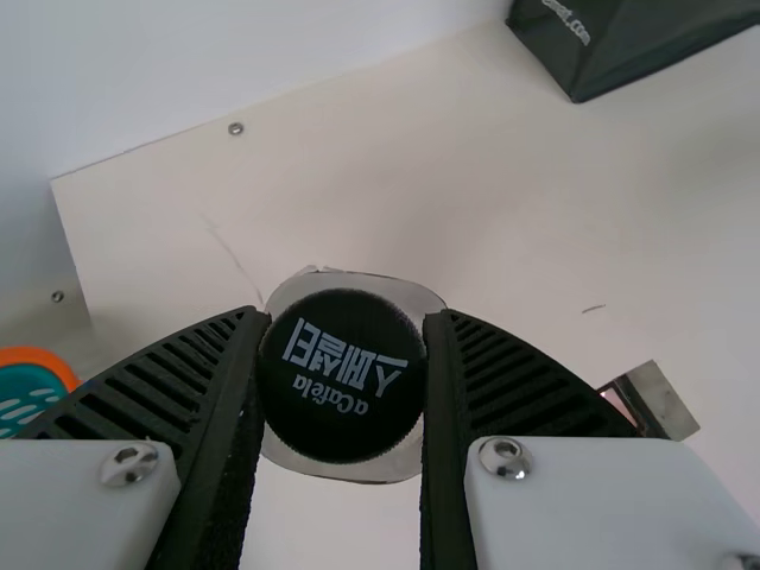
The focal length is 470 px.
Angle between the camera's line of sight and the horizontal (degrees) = 69 degrees
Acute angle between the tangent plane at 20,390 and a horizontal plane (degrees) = 83 degrees
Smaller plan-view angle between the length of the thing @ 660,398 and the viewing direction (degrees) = 32 degrees
